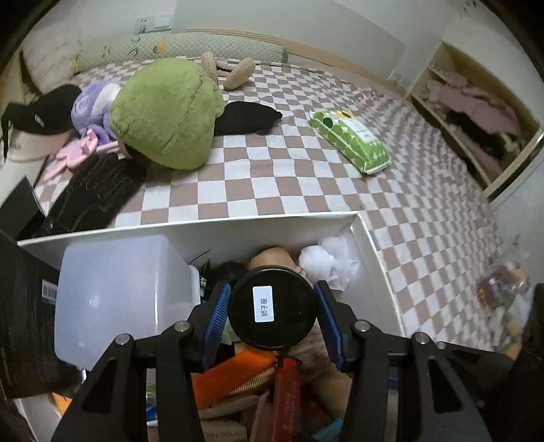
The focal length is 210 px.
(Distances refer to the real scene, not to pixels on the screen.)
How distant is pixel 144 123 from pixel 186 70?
9.7 cm

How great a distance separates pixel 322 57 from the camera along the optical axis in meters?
0.730

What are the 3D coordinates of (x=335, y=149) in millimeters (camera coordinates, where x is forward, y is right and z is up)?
(402, 138, 176)

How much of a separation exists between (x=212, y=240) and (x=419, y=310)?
0.339m

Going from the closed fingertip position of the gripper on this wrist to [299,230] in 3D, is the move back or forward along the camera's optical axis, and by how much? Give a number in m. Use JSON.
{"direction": "forward", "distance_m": 0.029}

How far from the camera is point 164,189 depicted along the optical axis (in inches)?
10.16

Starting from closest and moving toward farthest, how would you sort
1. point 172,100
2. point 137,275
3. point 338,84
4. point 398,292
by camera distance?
point 137,275
point 172,100
point 398,292
point 338,84

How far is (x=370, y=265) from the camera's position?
5.98 inches

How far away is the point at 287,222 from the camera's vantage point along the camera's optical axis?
0.148 m

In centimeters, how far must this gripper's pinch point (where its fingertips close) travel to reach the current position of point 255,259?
4.3

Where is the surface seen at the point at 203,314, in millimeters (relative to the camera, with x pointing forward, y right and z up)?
(82, -28, -35)

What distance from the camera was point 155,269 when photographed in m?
0.096

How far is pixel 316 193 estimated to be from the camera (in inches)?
12.84

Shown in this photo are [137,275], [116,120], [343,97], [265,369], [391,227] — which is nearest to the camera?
[137,275]

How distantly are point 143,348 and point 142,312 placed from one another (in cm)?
2.7

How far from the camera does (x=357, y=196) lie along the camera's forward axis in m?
0.351

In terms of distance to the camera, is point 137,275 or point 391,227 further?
point 391,227

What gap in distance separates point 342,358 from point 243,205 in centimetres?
24.0

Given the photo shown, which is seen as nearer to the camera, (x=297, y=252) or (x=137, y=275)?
(x=137, y=275)

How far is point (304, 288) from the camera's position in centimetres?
10.3

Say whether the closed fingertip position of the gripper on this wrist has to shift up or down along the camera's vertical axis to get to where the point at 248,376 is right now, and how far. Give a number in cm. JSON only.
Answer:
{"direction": "down", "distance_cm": 5.8}

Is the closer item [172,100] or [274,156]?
[172,100]

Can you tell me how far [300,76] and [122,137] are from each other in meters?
0.681

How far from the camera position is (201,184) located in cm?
27.6

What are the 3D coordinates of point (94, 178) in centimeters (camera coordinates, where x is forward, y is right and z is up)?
(21.0, -24.8, 7.7)

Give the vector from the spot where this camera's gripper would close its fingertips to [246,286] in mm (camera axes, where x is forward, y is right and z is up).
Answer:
(-30, -11, 8)

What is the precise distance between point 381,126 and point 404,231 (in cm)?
42.9
